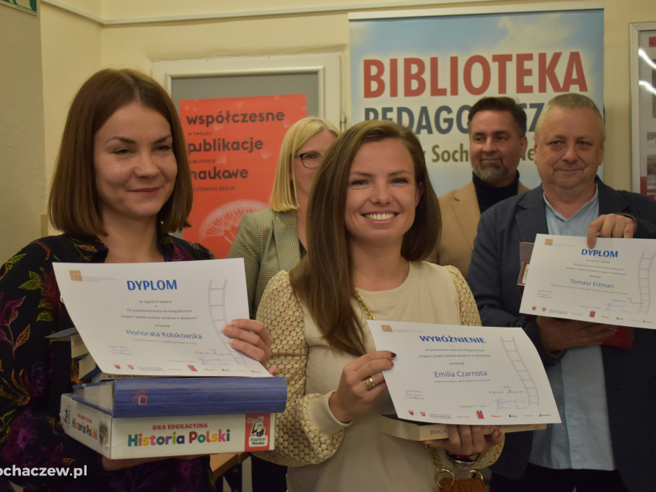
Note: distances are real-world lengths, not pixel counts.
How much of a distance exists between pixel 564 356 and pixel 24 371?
5.66 ft

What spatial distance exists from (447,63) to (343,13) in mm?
810

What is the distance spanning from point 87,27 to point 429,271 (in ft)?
11.5

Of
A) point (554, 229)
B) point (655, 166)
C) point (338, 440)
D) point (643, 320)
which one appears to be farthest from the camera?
point (655, 166)

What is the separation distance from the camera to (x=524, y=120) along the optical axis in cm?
326

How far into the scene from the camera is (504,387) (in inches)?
55.4

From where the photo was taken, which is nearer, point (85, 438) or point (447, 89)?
point (85, 438)

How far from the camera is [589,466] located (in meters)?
2.06

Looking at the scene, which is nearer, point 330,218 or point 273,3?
point 330,218

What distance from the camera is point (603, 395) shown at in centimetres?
208

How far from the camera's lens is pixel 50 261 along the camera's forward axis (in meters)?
1.29

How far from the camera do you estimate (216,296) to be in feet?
4.04

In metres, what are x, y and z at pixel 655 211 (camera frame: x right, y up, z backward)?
(1.22, 0.13, -2.27)

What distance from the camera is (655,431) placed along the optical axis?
2014 millimetres

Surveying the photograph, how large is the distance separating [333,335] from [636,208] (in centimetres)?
141

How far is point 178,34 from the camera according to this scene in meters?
4.22

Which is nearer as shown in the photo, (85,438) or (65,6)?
(85,438)

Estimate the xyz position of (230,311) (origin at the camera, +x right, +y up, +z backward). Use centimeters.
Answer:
(-20, -13, -123)

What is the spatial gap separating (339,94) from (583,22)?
1.56m

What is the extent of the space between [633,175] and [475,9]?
4.64ft

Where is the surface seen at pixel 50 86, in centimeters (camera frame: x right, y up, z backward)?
(-179, 103, -384)

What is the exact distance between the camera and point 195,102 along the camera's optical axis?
4191 millimetres

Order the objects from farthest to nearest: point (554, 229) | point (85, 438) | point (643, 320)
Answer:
point (554, 229) → point (643, 320) → point (85, 438)
